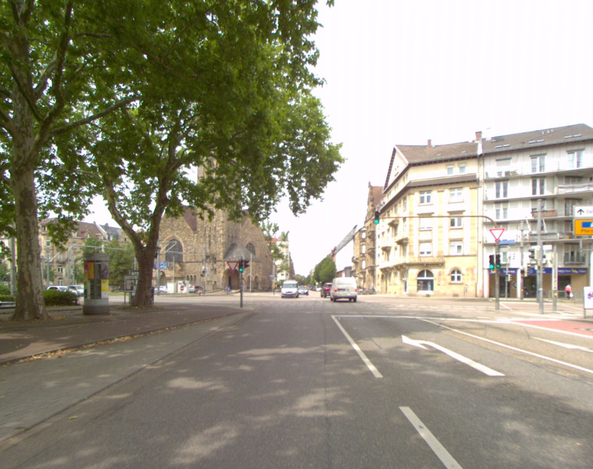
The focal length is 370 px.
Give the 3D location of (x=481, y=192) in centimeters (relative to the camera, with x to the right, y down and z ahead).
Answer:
(2402, -508, 5003)

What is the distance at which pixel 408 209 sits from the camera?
54687 mm

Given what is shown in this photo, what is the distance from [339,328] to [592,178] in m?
51.6

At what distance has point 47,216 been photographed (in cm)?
2459

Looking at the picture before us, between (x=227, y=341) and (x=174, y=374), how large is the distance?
406 cm

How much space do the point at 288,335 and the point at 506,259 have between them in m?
45.1

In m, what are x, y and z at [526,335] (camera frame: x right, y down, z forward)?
(7.37, 3.26, 11.64)

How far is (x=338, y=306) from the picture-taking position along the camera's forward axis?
24.7 meters

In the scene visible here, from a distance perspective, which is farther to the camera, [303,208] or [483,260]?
[483,260]

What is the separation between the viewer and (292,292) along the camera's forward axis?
128ft

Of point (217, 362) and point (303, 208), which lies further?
point (303, 208)

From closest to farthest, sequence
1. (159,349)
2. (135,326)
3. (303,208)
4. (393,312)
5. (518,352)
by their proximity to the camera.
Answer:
1. (518,352)
2. (159,349)
3. (135,326)
4. (393,312)
5. (303,208)

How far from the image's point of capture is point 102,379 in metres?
6.49

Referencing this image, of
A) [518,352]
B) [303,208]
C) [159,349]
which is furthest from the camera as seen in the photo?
[303,208]

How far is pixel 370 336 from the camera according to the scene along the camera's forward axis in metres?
11.1

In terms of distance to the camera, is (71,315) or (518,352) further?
(71,315)

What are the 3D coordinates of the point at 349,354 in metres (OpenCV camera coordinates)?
(1.23, 2.81, 8.44)

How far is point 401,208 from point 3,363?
56201 millimetres

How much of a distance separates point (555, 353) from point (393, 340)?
3.84m

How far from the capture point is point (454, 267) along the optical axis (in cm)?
4997

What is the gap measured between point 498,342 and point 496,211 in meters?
44.5

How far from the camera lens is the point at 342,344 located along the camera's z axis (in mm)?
9802

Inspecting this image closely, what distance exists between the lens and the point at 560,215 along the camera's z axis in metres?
46.9
